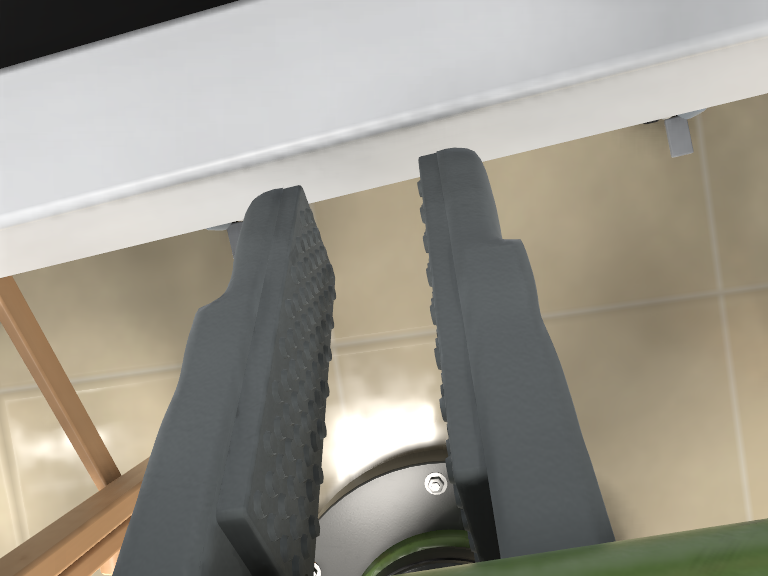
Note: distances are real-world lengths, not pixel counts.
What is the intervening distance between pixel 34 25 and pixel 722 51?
0.131 meters

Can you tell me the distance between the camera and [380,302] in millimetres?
844

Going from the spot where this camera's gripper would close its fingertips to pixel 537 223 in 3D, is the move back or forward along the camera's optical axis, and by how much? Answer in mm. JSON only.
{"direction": "forward", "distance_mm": 670}

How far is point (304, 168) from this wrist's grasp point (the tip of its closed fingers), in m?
0.026

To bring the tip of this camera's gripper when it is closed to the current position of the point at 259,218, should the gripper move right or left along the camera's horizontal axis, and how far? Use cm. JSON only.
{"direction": "left", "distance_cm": 1.9}

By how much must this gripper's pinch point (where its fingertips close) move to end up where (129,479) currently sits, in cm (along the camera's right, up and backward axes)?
(-24.2, -20.5, -53.4)

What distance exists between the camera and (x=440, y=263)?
0.097 meters

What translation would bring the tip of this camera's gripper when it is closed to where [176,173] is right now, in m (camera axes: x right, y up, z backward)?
(-0.029, -0.005, 0.039)

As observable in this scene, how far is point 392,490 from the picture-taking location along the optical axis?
812mm

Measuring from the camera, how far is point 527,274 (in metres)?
0.090

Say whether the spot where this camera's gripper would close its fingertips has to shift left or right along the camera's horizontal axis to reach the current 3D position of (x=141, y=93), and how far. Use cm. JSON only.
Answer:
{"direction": "left", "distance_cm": 3.4}

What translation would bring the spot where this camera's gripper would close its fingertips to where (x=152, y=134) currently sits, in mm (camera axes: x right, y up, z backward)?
(-32, 1, 39)

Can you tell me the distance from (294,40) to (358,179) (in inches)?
3.29

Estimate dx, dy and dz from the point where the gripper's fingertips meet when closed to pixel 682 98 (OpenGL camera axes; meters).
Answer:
(0.074, 0.024, -0.027)

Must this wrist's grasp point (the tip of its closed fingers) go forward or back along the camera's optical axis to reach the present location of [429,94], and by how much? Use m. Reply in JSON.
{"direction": "back", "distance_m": 0.045}

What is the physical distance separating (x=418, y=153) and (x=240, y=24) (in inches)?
2.95

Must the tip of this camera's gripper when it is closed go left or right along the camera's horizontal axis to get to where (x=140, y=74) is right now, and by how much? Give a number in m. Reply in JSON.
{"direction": "left", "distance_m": 0.034}

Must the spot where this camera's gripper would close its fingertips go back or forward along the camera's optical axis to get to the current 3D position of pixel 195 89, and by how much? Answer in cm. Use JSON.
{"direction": "back", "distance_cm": 4.1}

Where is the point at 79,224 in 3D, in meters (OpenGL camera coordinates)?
(-0.074, 0.015, -0.172)

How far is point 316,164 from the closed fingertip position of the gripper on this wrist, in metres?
0.023
